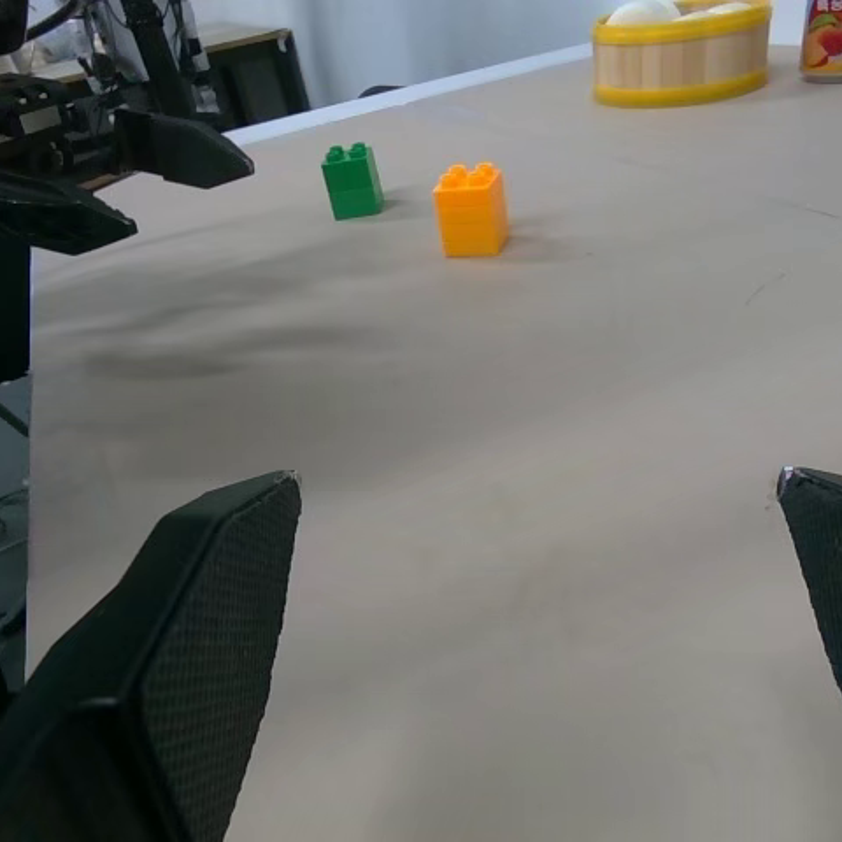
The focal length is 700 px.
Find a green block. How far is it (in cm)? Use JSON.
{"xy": [349, 171], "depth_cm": 44.1}
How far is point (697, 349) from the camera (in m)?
0.257
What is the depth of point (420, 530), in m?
0.201
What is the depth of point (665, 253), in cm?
33.4
